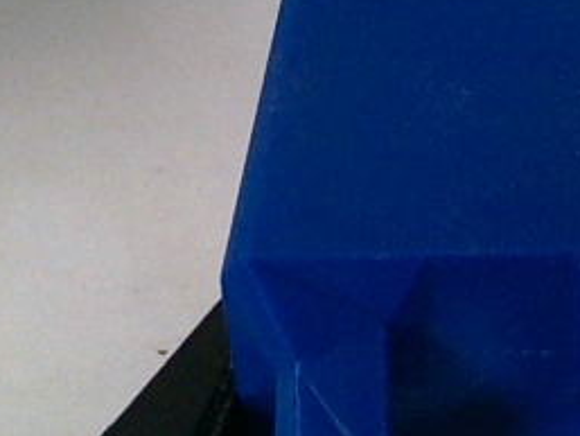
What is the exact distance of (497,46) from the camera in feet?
0.32

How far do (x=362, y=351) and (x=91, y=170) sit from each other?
20.6 centimetres

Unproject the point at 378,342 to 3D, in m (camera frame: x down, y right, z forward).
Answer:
(0.010, 0.007, 0.073)

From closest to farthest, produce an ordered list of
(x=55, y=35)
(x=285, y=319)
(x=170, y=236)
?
(x=285, y=319) → (x=55, y=35) → (x=170, y=236)

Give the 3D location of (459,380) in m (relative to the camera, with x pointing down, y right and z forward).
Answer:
(0.014, 0.015, 0.079)

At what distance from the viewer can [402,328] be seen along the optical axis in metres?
0.08

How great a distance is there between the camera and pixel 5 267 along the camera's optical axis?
28.2 centimetres

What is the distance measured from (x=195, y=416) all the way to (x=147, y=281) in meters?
0.21

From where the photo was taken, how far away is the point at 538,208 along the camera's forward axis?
0.07 meters

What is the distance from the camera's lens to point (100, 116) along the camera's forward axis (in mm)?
259

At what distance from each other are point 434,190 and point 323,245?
0.01 metres

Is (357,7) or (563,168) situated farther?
(357,7)

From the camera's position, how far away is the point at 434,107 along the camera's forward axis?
8.9 cm

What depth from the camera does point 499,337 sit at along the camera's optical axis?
0.08m

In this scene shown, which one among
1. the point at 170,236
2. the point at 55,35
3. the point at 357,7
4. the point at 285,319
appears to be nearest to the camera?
the point at 285,319

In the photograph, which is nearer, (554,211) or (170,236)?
(554,211)

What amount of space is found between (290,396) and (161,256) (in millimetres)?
212

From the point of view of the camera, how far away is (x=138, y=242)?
0.911ft

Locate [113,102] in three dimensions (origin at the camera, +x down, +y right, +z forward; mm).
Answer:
(-33, -49, 257)

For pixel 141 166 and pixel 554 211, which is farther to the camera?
pixel 141 166

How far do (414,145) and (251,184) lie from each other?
0.02 metres

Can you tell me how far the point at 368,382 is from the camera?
71 millimetres

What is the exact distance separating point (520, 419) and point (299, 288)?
0.02m
